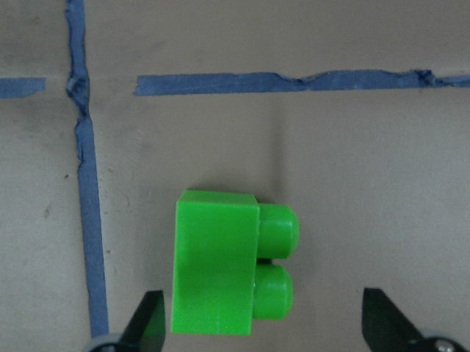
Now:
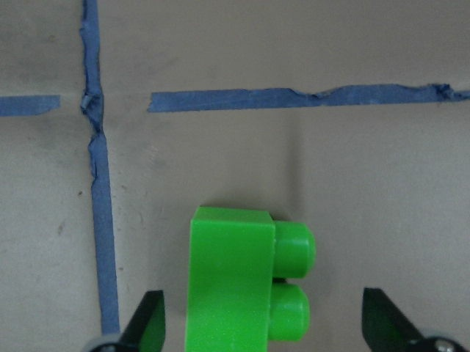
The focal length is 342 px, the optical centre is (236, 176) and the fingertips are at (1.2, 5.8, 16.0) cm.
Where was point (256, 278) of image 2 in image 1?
[240, 259]
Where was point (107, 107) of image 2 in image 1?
[93, 90]
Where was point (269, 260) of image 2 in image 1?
[254, 241]
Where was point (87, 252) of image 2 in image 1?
[74, 235]
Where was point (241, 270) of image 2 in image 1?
[226, 251]
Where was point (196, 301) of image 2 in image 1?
[182, 282]
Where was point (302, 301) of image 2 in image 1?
[286, 281]
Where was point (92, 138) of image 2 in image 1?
[78, 122]
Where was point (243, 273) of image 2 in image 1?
[228, 254]
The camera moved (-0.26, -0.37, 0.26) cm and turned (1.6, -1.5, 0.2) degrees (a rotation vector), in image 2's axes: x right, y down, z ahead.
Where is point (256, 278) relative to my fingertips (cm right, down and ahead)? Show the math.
Match in image 1: (240, 259)
Lens distortion: small
Corrected for the turn = (240, 259) rotated by (-1.6, 1.5, -0.2) degrees = (249, 269)
Shift in y = 269 - 278 = -9 px, too small to triangulate
Depth ≈ 15.3 cm
Right of the camera = (x - centre x) × depth / focal length = (256 - 236) × 15.3 / 342 = 0.9 cm
Down from the camera = (y - centre y) × depth / focal length = (278 - 176) × 15.3 / 342 = 4.6 cm
From the fingertips = (right, down, depth) - fingertips = (0.9, 4.6, 15.3) - (1.2, 5.8, 16.0) = (-0.3, -1.2, -0.7) cm
Is that point where the fingertips would close? maybe
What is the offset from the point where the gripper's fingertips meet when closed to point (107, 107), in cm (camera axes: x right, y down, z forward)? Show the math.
Match in image 1: (93, 90)
Lens distortion: small
Corrected for the turn = (93, 90) rotated by (-1.6, 1.5, -0.2) degrees = (104, 101)
Shift in y = 101 - 107 = -6 px, too small to triangulate
Depth ≈ 17.7 cm
Right of the camera = (x - centre x) × depth / focal length = (107 - 236) × 17.7 / 342 = -6.7 cm
Down from the camera = (y - centre y) × depth / focal length = (107 - 176) × 17.7 / 342 = -3.6 cm
From the fingertips = (right, down, depth) - fingertips = (-6.7, -3.6, 17.7) - (1.2, 5.8, 16.0) = (-7.9, -9.4, 1.7) cm
Is that point where the fingertips would close? no
